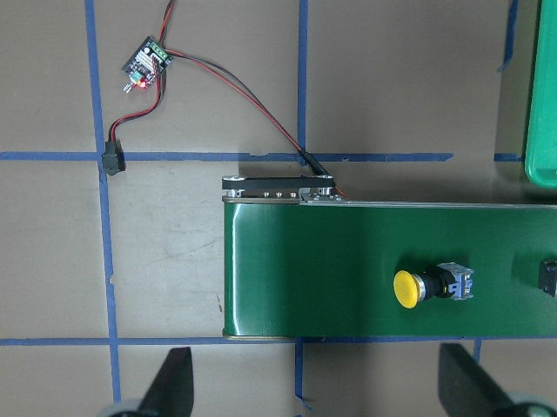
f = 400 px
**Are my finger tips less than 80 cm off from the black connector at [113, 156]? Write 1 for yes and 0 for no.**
1

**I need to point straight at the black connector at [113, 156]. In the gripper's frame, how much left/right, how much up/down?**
left: 20.8 cm, then up: 8.4 cm

